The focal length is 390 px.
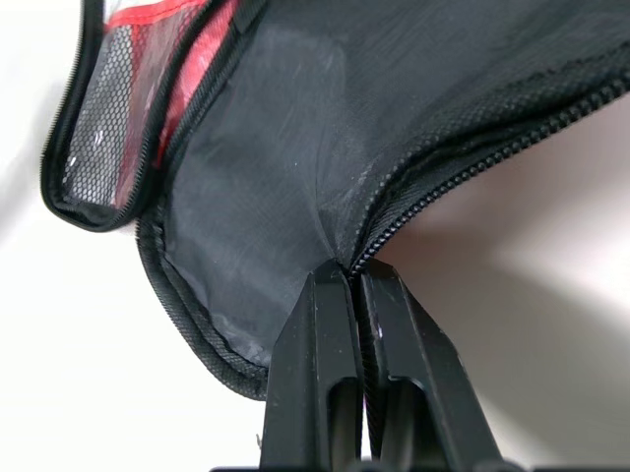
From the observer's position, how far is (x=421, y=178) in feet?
0.248

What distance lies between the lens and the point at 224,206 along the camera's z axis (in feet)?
0.454

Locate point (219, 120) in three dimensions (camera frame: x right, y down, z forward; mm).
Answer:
(-37, -47, 157)

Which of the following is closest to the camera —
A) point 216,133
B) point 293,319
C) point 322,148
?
point 293,319

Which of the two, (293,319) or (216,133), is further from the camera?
(216,133)

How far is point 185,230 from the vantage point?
0.152 metres

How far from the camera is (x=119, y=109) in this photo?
0.618ft

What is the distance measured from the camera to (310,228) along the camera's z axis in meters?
0.110

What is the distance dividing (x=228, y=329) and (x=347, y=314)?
0.208ft

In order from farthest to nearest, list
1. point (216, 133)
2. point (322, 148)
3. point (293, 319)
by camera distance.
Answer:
point (216, 133), point (322, 148), point (293, 319)

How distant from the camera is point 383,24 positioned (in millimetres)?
110

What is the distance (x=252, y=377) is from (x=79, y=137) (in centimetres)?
16.6

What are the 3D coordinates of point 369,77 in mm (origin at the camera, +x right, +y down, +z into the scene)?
(17, -44, 108)

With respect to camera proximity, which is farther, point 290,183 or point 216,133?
point 216,133

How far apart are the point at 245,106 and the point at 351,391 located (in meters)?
0.118

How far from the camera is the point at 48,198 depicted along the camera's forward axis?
206 millimetres

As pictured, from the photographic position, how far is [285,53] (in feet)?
0.435

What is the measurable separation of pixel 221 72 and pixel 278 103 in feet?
0.132

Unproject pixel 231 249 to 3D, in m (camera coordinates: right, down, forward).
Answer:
(-0.026, 0.005, 0.131)

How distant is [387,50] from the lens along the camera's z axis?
0.107 metres

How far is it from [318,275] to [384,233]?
1.6 centimetres

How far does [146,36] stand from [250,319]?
15.1 cm

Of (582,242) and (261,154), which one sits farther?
(261,154)
